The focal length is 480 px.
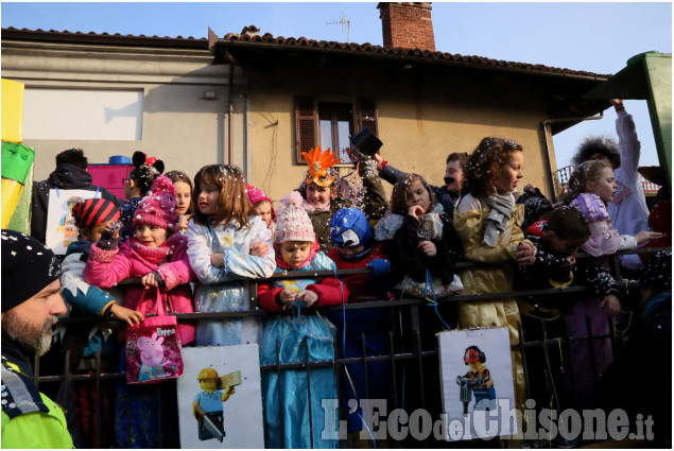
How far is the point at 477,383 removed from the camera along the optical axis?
2.87 meters

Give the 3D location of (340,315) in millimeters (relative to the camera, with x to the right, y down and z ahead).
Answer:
(21, 600, 3189)

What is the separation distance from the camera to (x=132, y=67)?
33.6ft

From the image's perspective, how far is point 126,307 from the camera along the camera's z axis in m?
2.89

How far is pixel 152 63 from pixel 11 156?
8.51 m

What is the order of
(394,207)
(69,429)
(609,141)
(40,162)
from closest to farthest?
(69,429), (394,207), (609,141), (40,162)

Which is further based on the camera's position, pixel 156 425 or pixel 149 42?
pixel 149 42

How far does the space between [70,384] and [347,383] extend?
1.60 m

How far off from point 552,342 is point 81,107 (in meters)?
10.1

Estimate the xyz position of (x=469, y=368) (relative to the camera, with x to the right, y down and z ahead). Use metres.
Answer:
(0.80, 0.86, 2.89)

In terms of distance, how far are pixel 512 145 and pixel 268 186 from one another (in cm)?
740

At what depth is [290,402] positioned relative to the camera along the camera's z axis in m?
2.81

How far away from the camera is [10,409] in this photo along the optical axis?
156cm

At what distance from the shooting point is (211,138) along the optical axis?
404 inches

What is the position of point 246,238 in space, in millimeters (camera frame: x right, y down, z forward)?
(-596, 84, 3168)

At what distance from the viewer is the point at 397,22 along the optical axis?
1327 centimetres

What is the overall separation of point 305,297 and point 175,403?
98cm

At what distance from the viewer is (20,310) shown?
1.91 m

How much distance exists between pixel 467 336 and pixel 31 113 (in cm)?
1020

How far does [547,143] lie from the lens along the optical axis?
39.7ft

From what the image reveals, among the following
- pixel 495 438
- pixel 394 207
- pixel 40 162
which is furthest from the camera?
pixel 40 162

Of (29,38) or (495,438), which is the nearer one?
(495,438)

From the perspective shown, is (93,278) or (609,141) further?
(609,141)
